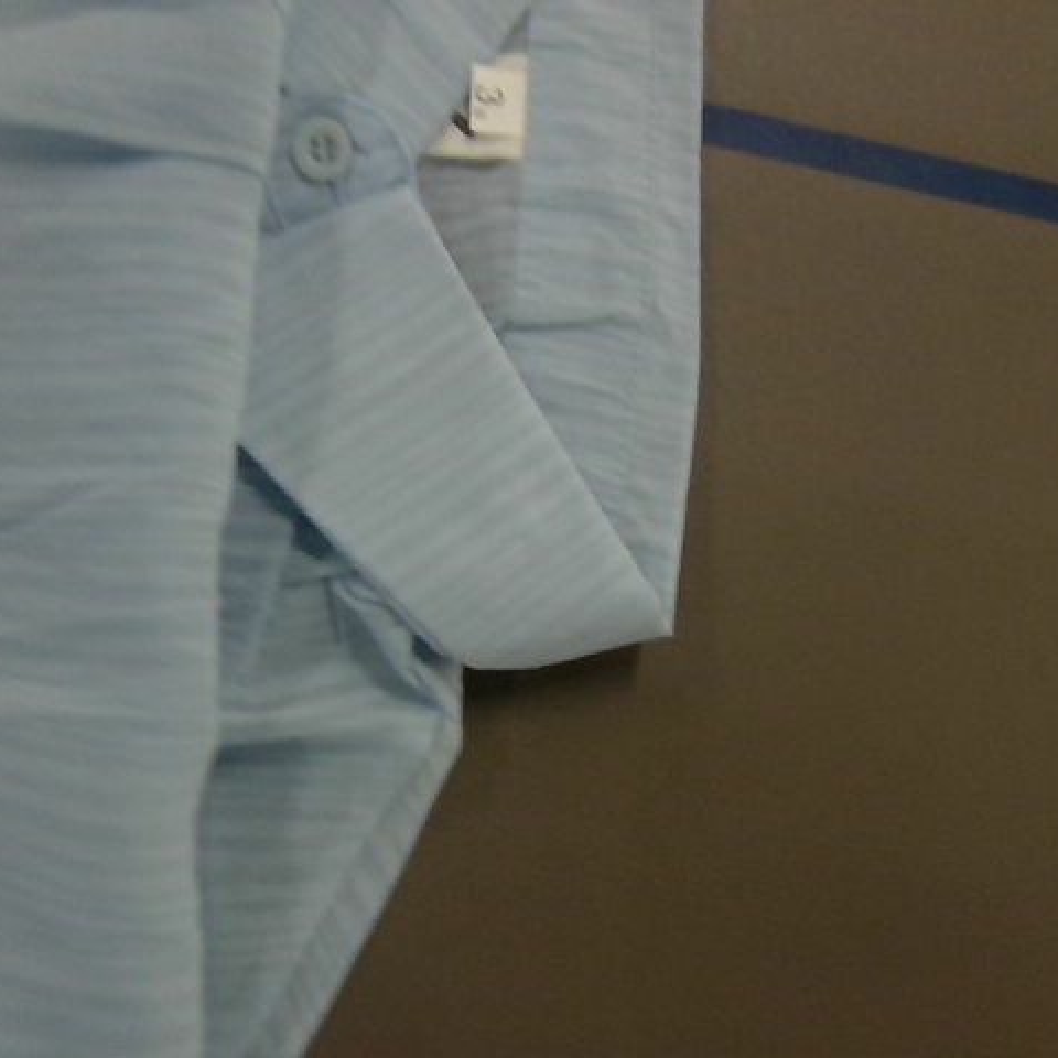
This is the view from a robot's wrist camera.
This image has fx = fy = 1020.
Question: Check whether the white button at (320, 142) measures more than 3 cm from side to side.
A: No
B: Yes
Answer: A

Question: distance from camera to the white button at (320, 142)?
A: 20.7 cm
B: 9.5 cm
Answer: A

